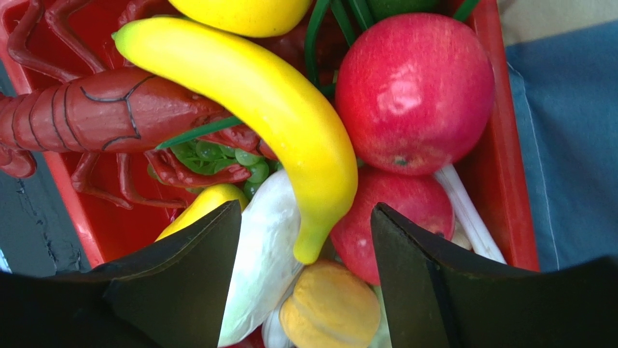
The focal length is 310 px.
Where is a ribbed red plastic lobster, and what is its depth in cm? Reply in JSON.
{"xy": [117, 110], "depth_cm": 17.1}
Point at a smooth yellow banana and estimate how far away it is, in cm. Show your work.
Location: (211, 61)
Opposite edges: (173, 18), (343, 215)
Span in the image = sqrt((343 - 173)**2 + (215 - 18)**2) = 260 px
Actual span ~ 12.5 cm
Distance = focal length * actual span / span in the image = 310 * 12.5 / 260 = 14.9 cm
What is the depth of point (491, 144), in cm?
17.7
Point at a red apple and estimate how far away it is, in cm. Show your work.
Location: (415, 91)
Opposite edges: (344, 125), (488, 59)
Span in the image = sqrt((488 - 344)**2 + (125 - 59)**2) = 158 px
Actual span ~ 7.2 cm
Distance = focal length * actual span / span in the image = 310 * 7.2 / 158 = 14.1 cm
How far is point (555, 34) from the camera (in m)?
0.140
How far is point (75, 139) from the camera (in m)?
0.178
